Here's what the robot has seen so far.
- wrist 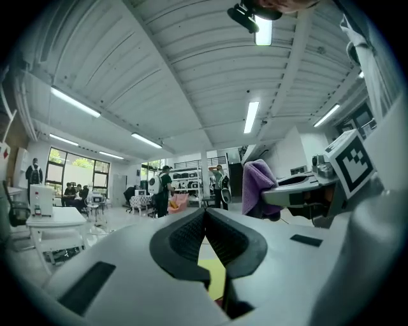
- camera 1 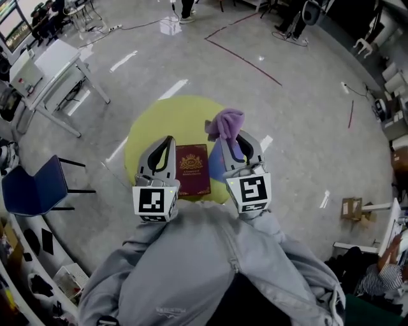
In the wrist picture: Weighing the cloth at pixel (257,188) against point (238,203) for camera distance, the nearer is the cloth at pixel (257,188).
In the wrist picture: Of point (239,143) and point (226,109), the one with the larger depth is point (239,143).
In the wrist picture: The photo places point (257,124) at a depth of 3.03 metres.
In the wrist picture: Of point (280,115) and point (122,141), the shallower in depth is point (280,115).
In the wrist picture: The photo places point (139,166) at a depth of 5.45 metres.
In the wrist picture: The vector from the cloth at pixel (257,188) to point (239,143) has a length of 4.36 metres.
